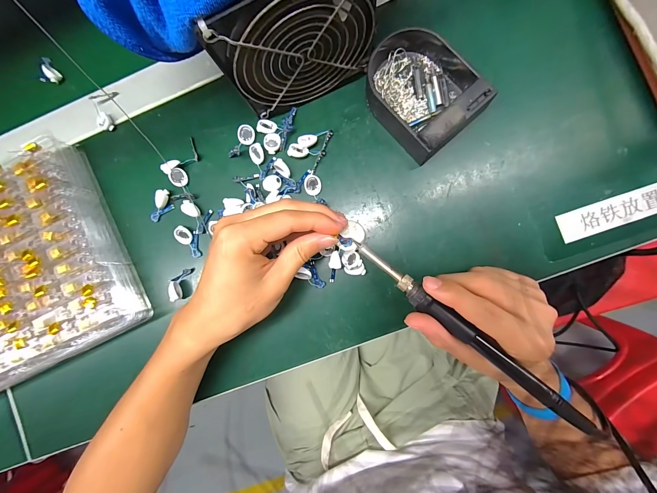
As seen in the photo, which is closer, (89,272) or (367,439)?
(89,272)

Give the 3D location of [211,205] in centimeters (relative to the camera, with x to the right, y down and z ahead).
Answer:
(-11.7, -4.2, 29.5)

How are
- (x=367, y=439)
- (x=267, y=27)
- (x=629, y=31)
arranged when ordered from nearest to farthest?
(x=267, y=27) < (x=629, y=31) < (x=367, y=439)

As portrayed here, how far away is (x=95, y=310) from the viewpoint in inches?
10.48

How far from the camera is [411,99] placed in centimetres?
26.9

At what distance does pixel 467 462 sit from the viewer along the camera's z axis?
1.185ft

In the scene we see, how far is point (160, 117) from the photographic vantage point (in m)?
0.302

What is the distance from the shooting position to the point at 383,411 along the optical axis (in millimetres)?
421

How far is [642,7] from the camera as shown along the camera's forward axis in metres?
0.257

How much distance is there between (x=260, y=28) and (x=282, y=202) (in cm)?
11.3

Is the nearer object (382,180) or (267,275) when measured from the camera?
(267,275)

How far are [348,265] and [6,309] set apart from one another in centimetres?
32.0

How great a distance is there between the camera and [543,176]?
0.874ft

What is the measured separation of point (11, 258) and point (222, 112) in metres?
0.243

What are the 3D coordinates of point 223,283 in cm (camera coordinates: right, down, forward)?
(-7.2, 2.6, 20.4)

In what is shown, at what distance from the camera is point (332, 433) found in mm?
416

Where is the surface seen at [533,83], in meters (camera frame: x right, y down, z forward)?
(0.188, -0.149, 0.269)

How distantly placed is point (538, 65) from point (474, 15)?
0.076 meters

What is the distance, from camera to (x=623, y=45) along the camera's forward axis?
10.28 inches

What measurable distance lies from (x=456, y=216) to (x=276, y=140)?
0.187m

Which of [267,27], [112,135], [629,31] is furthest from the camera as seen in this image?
[112,135]

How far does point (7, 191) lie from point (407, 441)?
529mm

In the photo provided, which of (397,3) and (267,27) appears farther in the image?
(397,3)
